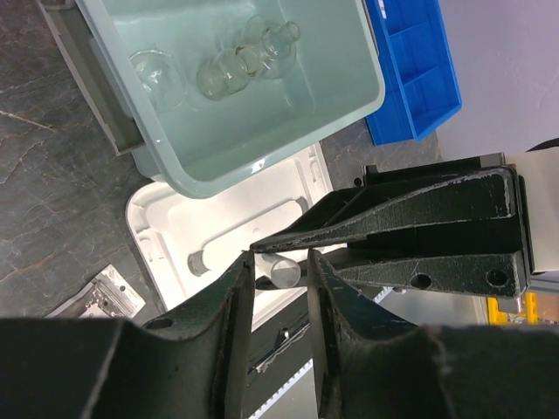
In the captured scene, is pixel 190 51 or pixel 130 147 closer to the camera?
pixel 130 147

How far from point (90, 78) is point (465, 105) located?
0.753 meters

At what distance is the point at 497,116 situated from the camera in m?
0.710

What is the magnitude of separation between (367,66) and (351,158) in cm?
20.6

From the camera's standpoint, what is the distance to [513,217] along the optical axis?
0.510 feet

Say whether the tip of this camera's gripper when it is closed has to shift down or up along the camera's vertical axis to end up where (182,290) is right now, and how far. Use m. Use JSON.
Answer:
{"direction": "down", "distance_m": 0.072}

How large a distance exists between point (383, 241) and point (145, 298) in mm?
286

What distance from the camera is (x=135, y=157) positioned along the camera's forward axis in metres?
0.350

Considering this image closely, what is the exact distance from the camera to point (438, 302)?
0.764 metres

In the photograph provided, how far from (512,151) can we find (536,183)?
68.0 centimetres

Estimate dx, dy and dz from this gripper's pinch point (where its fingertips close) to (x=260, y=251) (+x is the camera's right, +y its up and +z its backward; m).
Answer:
(-0.010, -0.001, -0.021)

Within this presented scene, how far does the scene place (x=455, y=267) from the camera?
16.0cm

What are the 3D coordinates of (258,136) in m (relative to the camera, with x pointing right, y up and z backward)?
(-0.035, 0.098, -0.455)

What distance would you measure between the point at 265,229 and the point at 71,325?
437 millimetres

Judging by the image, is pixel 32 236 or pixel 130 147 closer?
pixel 130 147

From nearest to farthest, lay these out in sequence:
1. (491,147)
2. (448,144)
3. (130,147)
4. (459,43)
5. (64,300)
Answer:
(130,147) → (64,300) → (459,43) → (491,147) → (448,144)

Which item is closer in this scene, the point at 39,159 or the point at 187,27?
the point at 39,159

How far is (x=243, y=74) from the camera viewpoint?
36.6cm

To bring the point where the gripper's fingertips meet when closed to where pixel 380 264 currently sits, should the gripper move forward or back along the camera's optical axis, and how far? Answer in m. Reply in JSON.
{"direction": "forward", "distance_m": 0.019}

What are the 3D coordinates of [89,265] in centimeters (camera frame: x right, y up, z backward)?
(-19.6, -5.6, -34.2)

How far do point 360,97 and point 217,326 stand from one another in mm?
396

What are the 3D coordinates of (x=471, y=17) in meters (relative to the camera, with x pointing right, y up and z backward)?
(0.369, 0.381, -0.669)

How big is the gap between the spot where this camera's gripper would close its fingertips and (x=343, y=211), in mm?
56

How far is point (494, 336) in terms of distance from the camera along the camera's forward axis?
0.109ft

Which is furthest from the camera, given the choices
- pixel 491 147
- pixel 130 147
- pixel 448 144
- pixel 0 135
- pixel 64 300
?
pixel 448 144

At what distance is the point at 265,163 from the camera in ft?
0.974

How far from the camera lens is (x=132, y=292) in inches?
14.39
